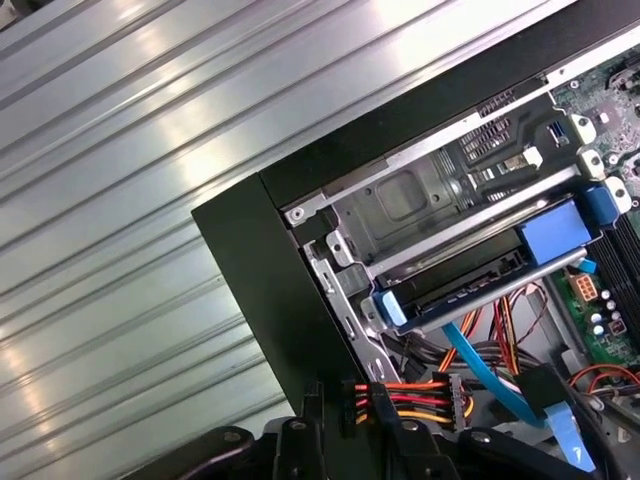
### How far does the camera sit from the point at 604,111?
309 millimeters.

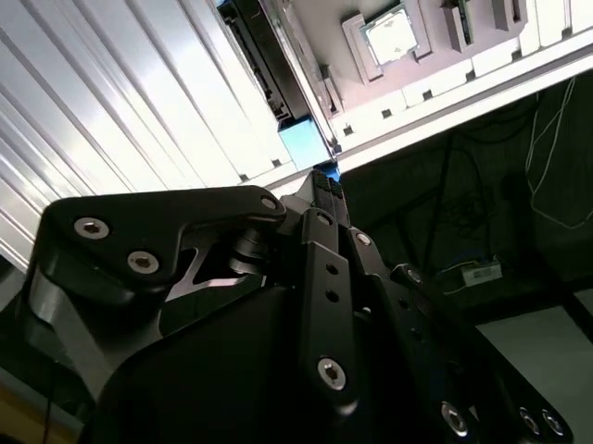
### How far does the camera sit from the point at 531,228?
1432 millimeters.

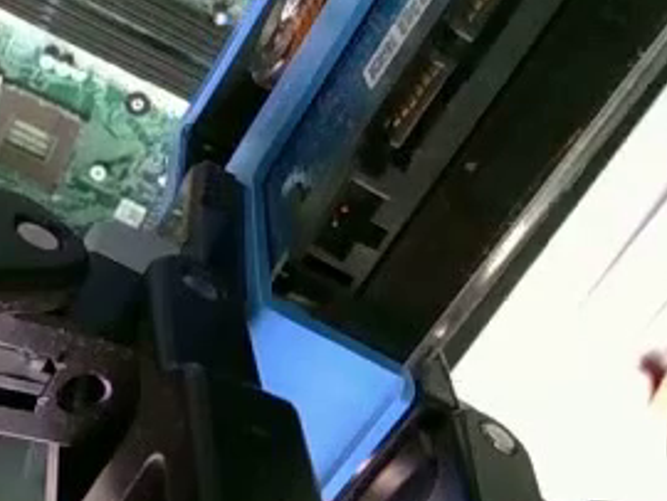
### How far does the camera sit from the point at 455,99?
139 millimeters.

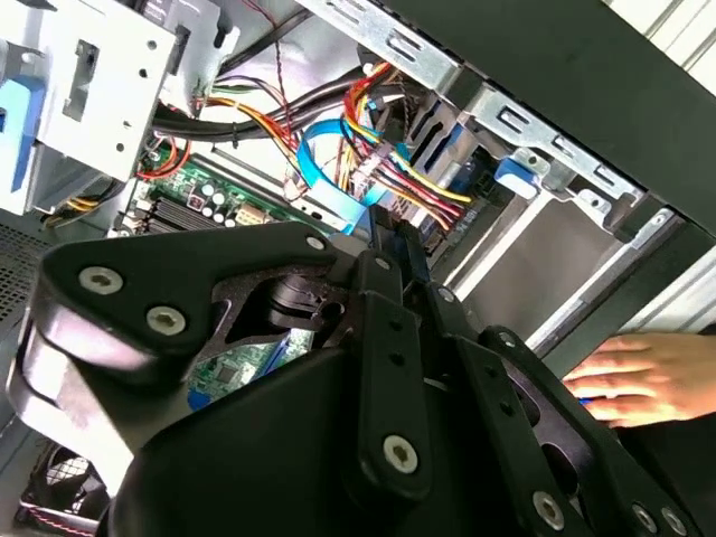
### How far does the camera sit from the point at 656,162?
163 millimeters.

